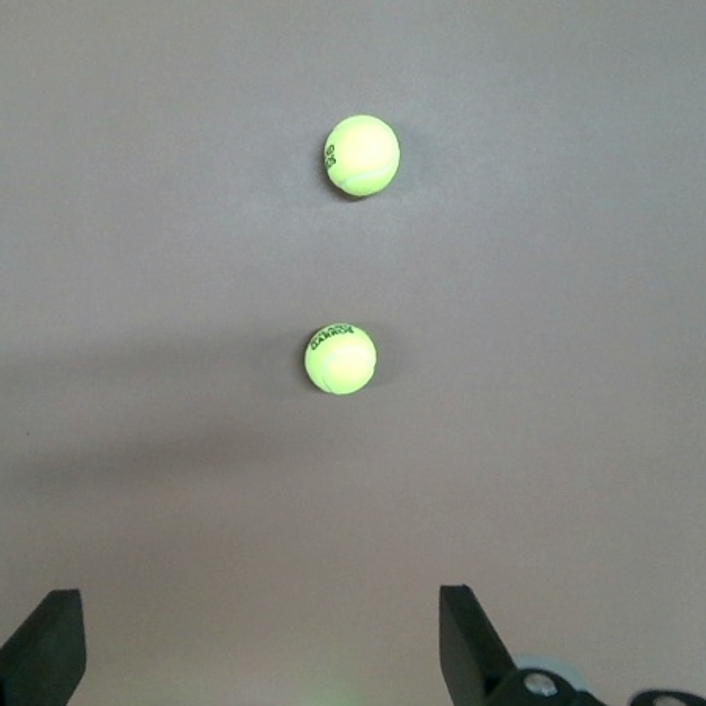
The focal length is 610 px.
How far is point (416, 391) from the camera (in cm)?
62.9
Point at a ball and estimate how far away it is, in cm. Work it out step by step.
Pixel: (363, 147)
Edge pixels: (343, 191), (379, 119)
Apparent size = sqrt((379 - 343)**2 + (191 - 119)**2) = 80 px
Actual size ~ 6.7 cm
Distance = focal length * actual size / apparent size = 610 * 6.7 / 80 = 51.1 cm
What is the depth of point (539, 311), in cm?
61.7
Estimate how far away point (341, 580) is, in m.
0.672
